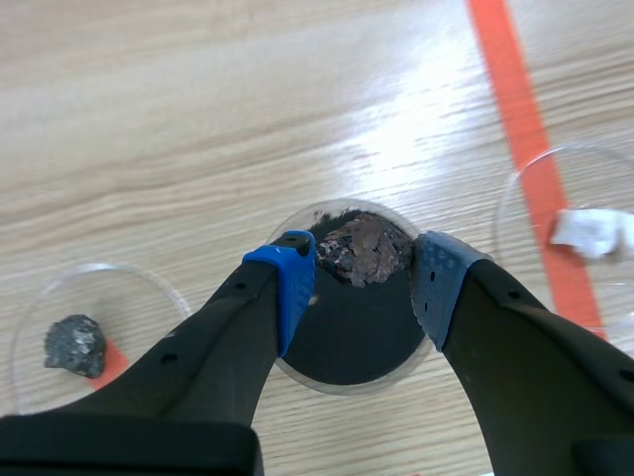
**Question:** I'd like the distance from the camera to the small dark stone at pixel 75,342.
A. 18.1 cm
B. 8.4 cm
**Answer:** A

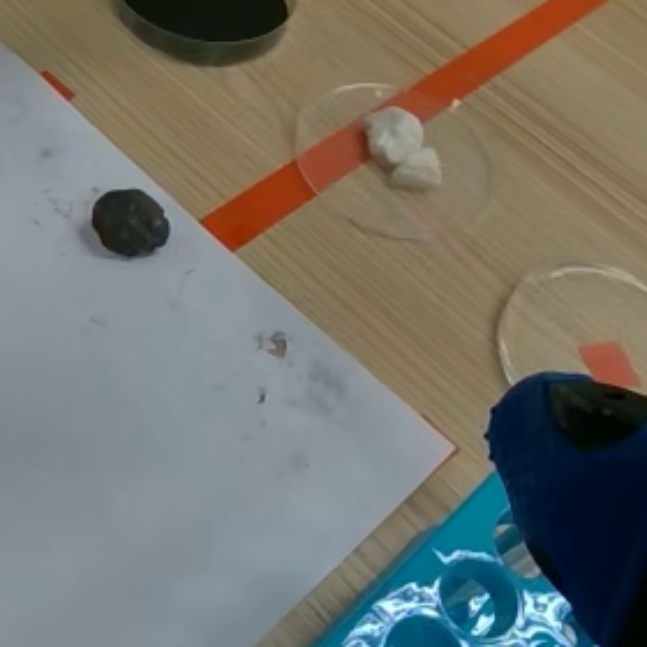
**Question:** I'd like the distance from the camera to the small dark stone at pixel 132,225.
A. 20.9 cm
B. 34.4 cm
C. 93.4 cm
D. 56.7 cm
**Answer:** B

